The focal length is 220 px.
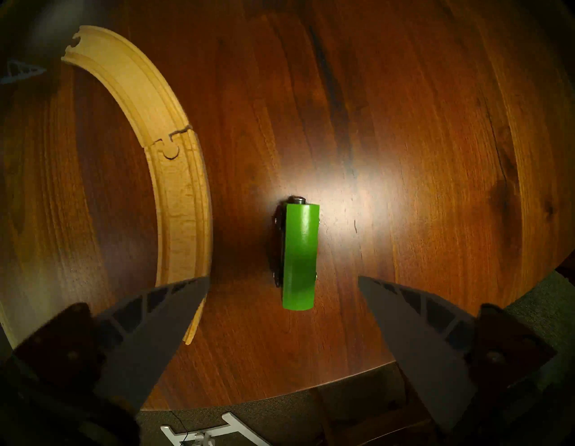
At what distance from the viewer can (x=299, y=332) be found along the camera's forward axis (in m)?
0.187

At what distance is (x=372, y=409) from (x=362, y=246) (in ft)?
4.966

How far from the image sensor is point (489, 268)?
19.5cm

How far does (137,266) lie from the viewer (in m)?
0.170

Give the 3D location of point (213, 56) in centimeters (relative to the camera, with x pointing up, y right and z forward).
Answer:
(13.0, -5.6, 15.6)

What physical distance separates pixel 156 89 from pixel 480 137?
28.8 cm

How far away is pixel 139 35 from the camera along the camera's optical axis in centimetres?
14.8

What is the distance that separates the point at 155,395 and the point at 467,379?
265mm

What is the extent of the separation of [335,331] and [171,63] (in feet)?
0.869

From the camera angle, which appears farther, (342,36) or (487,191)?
(487,191)

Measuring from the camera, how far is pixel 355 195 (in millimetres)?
176

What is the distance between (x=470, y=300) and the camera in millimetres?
198

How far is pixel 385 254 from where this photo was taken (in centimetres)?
18.4

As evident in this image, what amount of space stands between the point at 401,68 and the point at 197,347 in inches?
11.94

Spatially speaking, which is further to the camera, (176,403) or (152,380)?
(176,403)

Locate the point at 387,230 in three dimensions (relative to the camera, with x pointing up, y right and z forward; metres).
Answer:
(-0.008, 0.088, 0.182)

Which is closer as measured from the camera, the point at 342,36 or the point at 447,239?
the point at 342,36

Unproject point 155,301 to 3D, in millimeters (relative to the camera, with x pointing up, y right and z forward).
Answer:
(-30, -48, 77)

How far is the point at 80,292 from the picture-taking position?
16.8cm

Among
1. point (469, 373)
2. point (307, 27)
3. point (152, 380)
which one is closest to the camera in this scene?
point (469, 373)

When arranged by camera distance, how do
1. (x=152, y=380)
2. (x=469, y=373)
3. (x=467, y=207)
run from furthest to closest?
(x=467, y=207) → (x=152, y=380) → (x=469, y=373)

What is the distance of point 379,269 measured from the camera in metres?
0.185

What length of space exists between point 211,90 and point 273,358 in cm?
23.3
